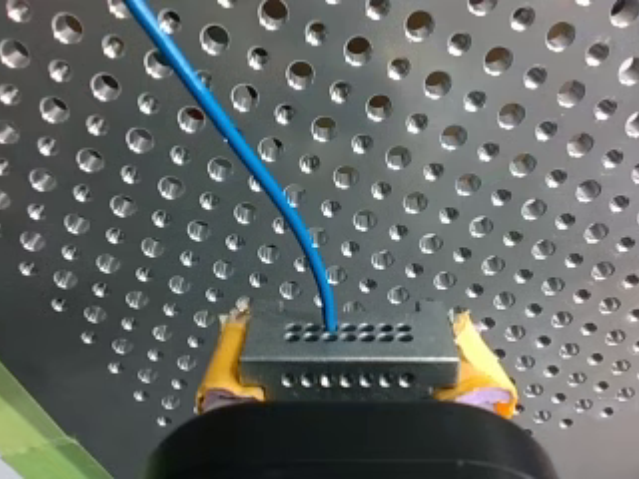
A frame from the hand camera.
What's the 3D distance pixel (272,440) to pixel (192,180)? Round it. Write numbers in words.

fifteen centimetres

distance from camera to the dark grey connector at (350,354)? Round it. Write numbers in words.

eleven centimetres

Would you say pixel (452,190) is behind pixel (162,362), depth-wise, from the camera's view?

no

